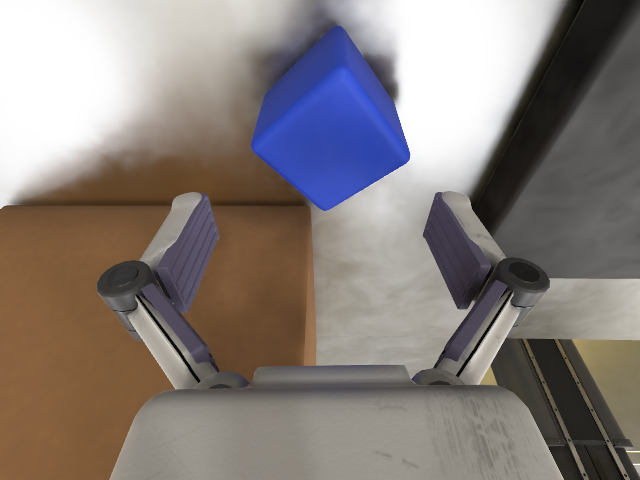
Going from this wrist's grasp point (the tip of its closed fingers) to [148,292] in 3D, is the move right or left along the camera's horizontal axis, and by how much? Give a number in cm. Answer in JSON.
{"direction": "left", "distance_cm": 5.1}

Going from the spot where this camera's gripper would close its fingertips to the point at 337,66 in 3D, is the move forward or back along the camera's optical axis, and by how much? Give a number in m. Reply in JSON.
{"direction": "back", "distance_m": 0.036}

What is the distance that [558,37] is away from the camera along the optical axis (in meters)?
0.133

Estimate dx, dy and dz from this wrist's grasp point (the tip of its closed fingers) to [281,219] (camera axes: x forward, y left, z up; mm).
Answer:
(65, 27, 2)

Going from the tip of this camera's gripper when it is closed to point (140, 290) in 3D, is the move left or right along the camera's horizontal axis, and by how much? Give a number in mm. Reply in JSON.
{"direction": "left", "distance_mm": 54}

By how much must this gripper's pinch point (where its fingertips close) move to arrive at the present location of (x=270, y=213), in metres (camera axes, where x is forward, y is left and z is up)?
(0.069, 0.035, 0.006)

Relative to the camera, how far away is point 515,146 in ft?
0.538

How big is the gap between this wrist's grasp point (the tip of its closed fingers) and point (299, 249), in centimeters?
5.3

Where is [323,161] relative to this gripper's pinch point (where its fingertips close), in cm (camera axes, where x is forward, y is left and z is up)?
(-1.0, -0.1, 2.1)

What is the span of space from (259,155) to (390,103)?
6.7 cm

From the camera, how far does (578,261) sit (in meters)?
0.210

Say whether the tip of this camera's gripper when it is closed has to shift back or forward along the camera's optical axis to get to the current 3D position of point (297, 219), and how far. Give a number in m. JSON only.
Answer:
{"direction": "forward", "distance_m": 0.065}

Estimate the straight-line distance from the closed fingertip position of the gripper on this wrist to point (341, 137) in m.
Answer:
0.035

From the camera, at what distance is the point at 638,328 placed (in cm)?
36.1

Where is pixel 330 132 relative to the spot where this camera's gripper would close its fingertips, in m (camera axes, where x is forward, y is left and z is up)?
(-0.021, -0.003, 0.029)

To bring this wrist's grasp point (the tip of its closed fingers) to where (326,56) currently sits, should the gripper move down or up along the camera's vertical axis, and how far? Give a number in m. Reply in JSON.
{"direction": "up", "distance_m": 0.057}

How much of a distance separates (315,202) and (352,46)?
0.067 m

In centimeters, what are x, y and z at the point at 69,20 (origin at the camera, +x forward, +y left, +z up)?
(13.1, 10.9, 9.6)

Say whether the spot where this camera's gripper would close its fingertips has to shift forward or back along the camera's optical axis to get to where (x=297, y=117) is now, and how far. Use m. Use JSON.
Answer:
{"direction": "back", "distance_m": 0.025}

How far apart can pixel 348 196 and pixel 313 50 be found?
6.4 cm
